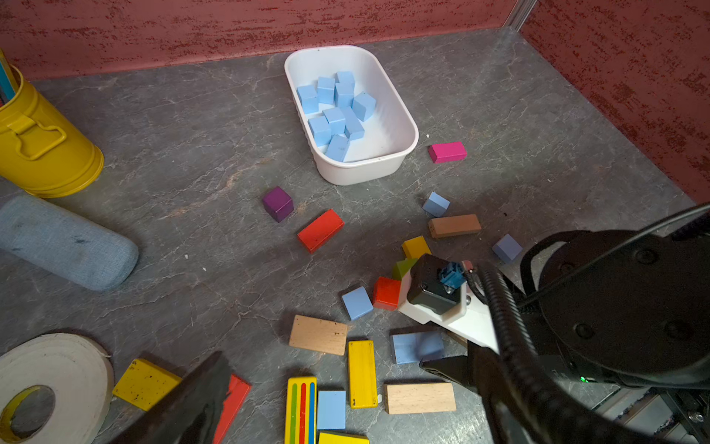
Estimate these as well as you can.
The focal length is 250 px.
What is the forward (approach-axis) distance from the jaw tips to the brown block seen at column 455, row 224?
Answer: ~0.265 m
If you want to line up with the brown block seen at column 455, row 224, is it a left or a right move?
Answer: Right
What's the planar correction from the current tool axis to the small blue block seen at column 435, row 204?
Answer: Right: 0.125 m; down: 0.060 m
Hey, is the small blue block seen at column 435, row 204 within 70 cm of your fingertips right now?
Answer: Yes
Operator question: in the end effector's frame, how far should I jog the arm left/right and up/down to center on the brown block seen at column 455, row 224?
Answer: Right: 0.153 m; down: 0.085 m
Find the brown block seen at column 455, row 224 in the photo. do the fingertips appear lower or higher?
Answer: Lower
